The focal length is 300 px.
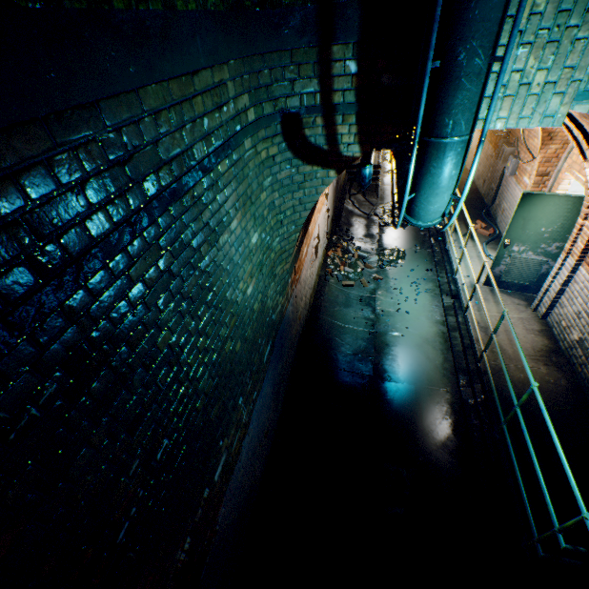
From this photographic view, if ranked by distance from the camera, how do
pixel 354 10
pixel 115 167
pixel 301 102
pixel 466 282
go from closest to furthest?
1. pixel 115 167
2. pixel 354 10
3. pixel 301 102
4. pixel 466 282

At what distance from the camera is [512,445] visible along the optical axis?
4.24 metres

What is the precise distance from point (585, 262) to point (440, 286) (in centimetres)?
332

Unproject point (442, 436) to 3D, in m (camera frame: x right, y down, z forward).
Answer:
(2.61, 2.50, 5.36)

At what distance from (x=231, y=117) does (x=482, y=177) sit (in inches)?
404

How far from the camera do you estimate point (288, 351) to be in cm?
509

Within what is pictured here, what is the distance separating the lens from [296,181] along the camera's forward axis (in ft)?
11.6

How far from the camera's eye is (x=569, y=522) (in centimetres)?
279

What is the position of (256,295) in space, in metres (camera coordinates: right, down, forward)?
(-0.41, 0.02, 3.34)

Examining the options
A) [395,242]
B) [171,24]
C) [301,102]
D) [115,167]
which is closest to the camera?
[115,167]

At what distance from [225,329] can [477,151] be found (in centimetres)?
255

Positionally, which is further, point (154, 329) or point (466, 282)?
point (466, 282)

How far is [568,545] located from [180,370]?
12.9ft

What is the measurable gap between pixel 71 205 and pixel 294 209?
278 cm

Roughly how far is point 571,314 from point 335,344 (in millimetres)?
4157

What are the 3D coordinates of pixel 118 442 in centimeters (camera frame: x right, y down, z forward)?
(-88, 74, 151)

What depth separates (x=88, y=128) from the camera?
1.23m

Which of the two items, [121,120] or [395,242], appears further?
[395,242]

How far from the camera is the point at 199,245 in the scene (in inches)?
83.0

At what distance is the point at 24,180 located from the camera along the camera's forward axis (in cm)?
102

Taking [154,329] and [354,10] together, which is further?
[354,10]

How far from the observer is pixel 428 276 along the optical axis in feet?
28.3

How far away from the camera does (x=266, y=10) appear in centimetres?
250
